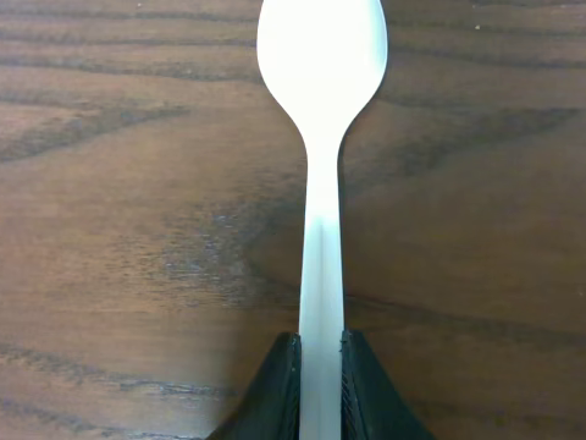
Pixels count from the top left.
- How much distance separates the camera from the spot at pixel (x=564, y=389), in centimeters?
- 9.3 centimeters
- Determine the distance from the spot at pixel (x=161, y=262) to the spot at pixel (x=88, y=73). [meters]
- 0.065 meters
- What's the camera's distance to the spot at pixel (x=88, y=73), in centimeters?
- 12.5 centimeters
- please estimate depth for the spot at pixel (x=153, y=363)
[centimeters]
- 10.7 centimeters
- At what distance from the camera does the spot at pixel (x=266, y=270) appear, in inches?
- 4.2 inches
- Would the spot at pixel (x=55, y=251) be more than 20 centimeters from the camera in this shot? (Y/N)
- N
